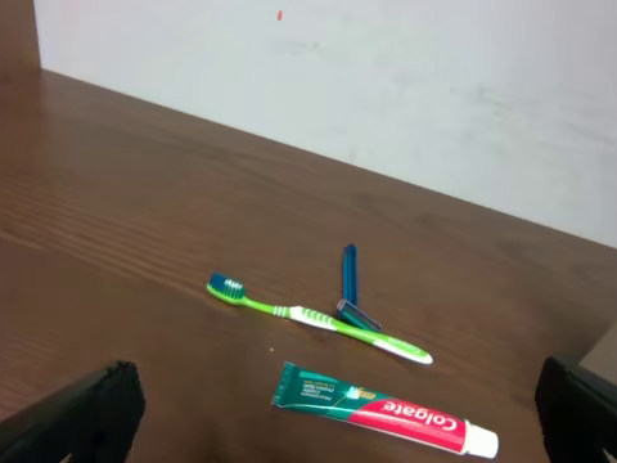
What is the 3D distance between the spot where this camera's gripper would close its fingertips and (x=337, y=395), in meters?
0.185

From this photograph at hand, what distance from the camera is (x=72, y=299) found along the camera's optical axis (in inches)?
11.98

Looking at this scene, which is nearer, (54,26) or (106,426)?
(106,426)

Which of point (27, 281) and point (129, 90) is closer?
point (27, 281)

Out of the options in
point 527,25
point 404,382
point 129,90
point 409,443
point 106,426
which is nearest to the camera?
point 106,426

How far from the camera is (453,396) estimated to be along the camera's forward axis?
30.2 cm

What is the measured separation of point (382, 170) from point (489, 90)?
176mm

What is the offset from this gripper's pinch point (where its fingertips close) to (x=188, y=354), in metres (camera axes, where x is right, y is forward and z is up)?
(-0.085, 0.191, -0.049)

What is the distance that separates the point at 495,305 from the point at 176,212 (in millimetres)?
331

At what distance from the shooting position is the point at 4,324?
0.902 ft

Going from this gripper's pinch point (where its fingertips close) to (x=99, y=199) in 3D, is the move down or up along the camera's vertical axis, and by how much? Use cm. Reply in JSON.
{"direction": "up", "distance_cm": 6.4}

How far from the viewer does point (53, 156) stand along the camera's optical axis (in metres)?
0.456

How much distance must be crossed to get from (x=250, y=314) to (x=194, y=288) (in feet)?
0.165

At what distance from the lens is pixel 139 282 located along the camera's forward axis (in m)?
0.332

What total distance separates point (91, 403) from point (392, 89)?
0.542m

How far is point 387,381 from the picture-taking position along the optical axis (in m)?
0.302

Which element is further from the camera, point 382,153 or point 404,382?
point 382,153

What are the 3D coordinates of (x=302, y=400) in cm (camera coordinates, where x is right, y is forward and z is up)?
(-0.3, 26.4, -10.7)

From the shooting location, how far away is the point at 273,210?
0.464 m

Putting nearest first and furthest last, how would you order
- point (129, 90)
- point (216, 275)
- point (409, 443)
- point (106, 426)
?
point (106, 426) < point (409, 443) < point (216, 275) < point (129, 90)

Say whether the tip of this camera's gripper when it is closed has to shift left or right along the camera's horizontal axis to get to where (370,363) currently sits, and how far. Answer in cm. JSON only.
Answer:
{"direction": "right", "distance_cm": 4.3}

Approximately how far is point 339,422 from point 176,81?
0.533m

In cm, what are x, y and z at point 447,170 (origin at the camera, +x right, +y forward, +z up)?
(19.9, 58.6, 8.7)

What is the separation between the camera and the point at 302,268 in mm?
390

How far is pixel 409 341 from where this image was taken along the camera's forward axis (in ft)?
1.116

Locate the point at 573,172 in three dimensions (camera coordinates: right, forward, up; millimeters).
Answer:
(362, 547, 80)

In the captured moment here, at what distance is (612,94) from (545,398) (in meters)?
0.554
